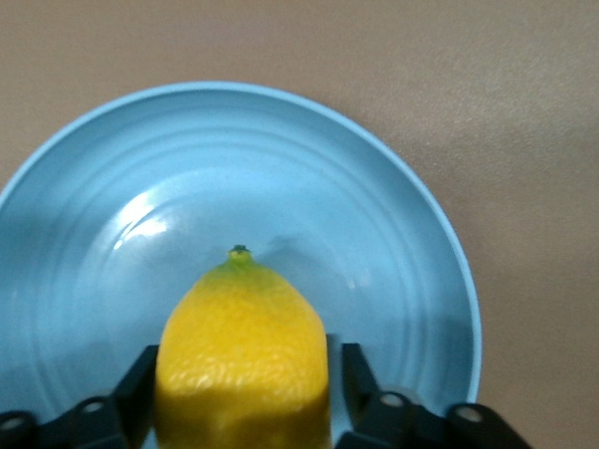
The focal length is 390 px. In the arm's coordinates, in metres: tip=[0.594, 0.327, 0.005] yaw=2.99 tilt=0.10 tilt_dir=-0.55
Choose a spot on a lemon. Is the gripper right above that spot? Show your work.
Lemon: at (242, 373)
Where the gripper would land: (254, 356)
Error right in the picture ≈ 0.006 m, after correcting for the viewing angle (in raw pixels, the point is left of the landing spot)
Error up in the picture ≈ 0.020 m, after correcting for the viewing angle (in raw pixels, the point is below the landing spot)
Picture right, in the arm's axes = (cos(yaw), sin(yaw)) = (cos(2.99), sin(2.99)) = (-0.989, 0.151)
Picture up, in the arm's axes = (-sin(yaw), cos(yaw)) = (-0.151, -0.989)
Move = error right · picture right + error up · picture up = 0.006 · (-0.989, 0.151) + 0.020 · (-0.151, -0.989) = (-0.009, -0.019) m
New position = tip + move = (0.594, 0.327) + (-0.009, -0.019) = (0.585, 0.308) m
Length of the move = √((-0.009)² + (-0.019)²) = 0.021 m
Lined up (within 0.02 m)? 0.021 ≥ 0.02, so no
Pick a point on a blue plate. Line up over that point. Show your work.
Blue plate: at (133, 202)
Where the gripper would land: (254, 356)
Error right in the picture ≈ -0.047 m
Error up in the picture ≈ 0.066 m
Picture right, in the arm's axes = (cos(yaw), sin(yaw)) = (cos(2.99), sin(2.99)) = (-0.989, 0.151)
Picture up, in the arm's axes = (-sin(yaw), cos(yaw)) = (-0.151, -0.989)
Move = error right · picture right + error up · picture up = -0.047 · (-0.989, 0.151) + 0.066 · (-0.151, -0.989) = (0.037, -0.072) m
New position = tip + move = (0.594, 0.327) + (0.037, -0.072) = (0.631, 0.255) m
Length of the move = √(0.037² + (-0.072)²) = 0.081 m
Already lined up (within 0.02 m)? 0.081 ≥ 0.02, so no
